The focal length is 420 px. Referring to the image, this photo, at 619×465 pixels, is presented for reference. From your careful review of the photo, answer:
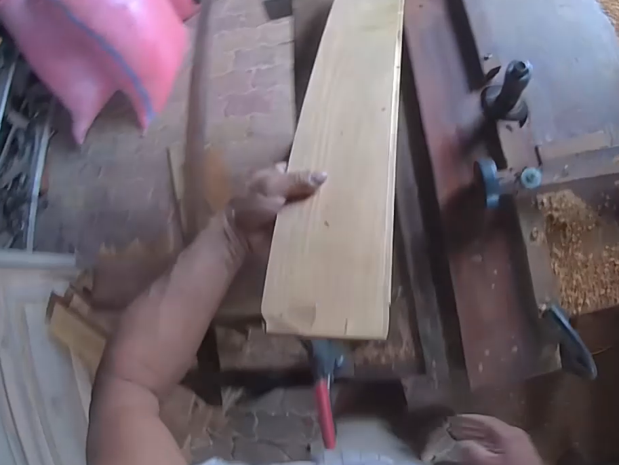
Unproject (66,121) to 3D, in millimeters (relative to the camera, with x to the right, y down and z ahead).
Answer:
(-1257, -481, 1795)

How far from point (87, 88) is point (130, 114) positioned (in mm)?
274

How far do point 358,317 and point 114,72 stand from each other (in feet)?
5.748

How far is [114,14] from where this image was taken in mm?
1420

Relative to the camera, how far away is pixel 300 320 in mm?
396

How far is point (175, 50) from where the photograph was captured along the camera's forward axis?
1.644m

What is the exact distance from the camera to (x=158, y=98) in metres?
1.682

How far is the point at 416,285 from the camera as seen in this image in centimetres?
62.6

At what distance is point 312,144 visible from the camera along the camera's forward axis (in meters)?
0.499

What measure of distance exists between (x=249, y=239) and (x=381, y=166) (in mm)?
169

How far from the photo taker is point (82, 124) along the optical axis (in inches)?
70.10

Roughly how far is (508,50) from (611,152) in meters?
0.302

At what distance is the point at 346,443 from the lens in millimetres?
608

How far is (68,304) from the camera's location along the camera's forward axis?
57.47 inches

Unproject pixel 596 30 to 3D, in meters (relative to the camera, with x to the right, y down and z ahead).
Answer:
(0.565, -0.405, 0.624)

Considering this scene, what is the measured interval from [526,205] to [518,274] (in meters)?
0.105

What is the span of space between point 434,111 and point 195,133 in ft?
1.460

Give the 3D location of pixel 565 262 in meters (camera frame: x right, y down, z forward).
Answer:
(0.404, 0.059, 0.581)
